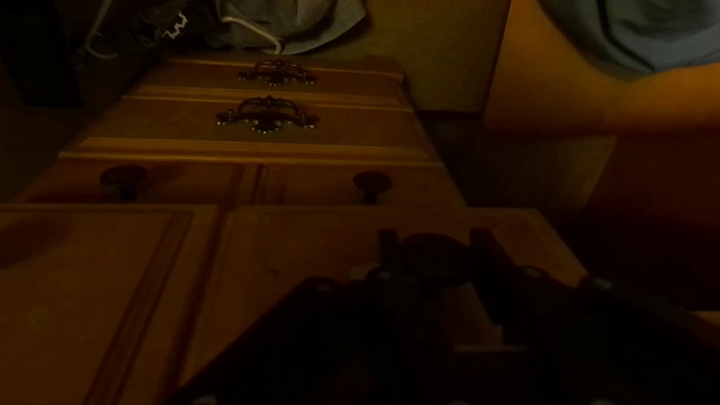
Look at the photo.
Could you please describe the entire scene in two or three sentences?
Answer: A wooden piece of furniture fitted with ornate dark drawer handles and round dark knobs extends away from the camera in dim, warm light. The dark fingers of a gripper reach in from the bottom of the view towards one of the panels. Greyish fabric lies at the far end of the furniture, and a blue-grey cloth is visible in the upper right.
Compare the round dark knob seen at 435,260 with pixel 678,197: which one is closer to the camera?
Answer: round dark knob seen at 435,260
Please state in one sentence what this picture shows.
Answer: The picture shows a dimly lit wooden cabinet with drawers and dark handles, viewed from close range with a dark gripper in the foreground.
